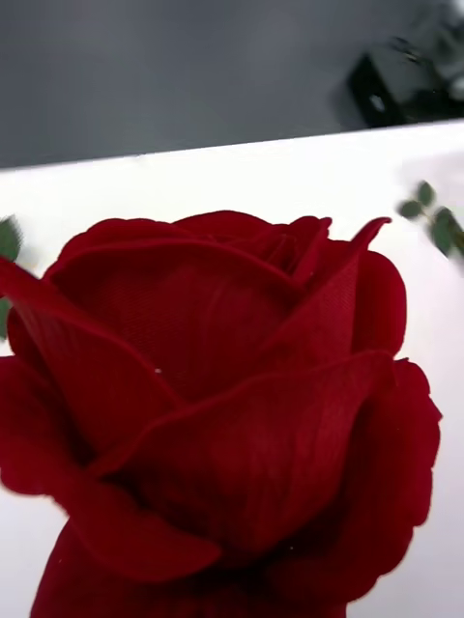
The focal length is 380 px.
the depth at the surface at x=364, y=3? Tell me briefly.
Answer:
Depth: 2.59 m.
Please report the distance between the lens and the surface at x=235, y=190. Tell me briefly.
Answer:
Approximately 0.45 m.
What depth would a depth sensor at the camera report for the surface at x=345, y=100? Tell me briefly.
Answer:
Somewhere near 2.04 m.
